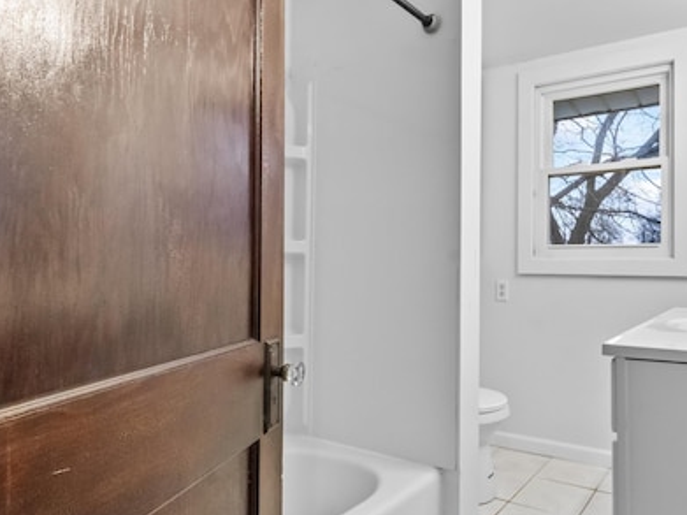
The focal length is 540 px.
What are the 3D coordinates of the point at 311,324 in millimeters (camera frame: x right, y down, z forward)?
(-110, 259, 2129)

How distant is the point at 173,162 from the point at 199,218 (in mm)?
80

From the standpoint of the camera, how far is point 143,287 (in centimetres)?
64

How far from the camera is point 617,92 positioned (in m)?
2.50

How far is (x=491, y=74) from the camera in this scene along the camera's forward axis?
2.86 m

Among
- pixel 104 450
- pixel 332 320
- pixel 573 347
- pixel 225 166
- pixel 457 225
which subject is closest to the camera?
pixel 104 450

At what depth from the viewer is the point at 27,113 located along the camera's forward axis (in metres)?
0.50

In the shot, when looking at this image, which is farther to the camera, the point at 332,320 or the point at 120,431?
the point at 332,320

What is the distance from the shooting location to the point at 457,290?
5.62 feet

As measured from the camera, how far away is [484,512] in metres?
2.09

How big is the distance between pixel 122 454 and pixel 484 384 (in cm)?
253

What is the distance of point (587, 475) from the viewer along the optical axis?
93.4 inches

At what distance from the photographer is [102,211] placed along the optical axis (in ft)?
1.91

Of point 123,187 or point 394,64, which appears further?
point 394,64

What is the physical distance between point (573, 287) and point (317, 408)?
54.8 inches

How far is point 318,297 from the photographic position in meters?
2.11

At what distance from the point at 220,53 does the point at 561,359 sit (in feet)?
7.75

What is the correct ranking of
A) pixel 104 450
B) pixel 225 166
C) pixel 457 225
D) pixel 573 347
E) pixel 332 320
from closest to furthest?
pixel 104 450, pixel 225 166, pixel 457 225, pixel 332 320, pixel 573 347

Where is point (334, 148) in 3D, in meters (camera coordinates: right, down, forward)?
(-0.02, -0.41, 2.05)

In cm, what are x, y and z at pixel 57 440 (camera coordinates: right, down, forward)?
(-25, 16, 52)

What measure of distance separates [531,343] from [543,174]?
0.90 metres

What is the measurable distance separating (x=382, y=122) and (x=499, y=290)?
1.32 meters

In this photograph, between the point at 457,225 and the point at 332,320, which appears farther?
the point at 332,320
